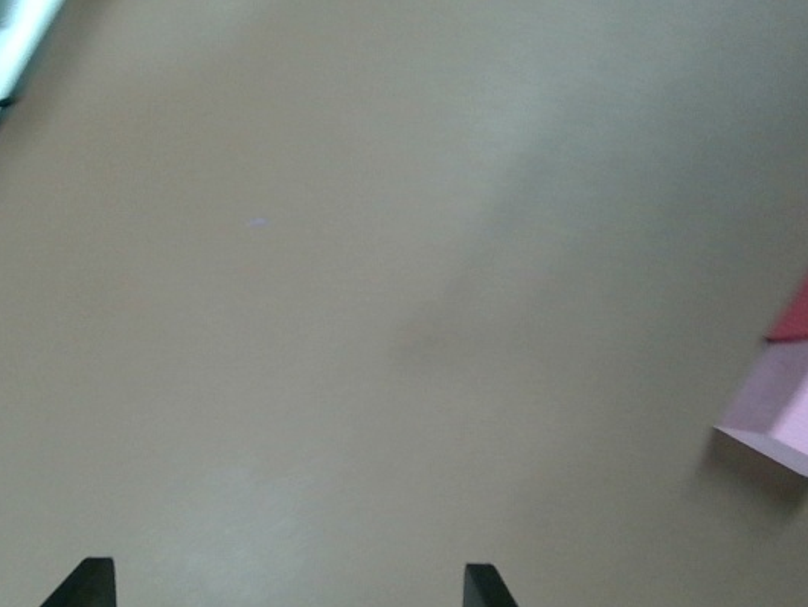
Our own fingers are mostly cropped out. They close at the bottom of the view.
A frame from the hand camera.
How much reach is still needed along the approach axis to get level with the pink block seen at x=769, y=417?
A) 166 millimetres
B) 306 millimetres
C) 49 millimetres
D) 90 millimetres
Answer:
A
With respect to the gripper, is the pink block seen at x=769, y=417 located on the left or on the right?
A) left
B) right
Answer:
B
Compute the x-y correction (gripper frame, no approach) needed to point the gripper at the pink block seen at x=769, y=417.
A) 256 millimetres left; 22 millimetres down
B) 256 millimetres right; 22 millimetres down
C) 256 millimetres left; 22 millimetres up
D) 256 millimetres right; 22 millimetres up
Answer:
D
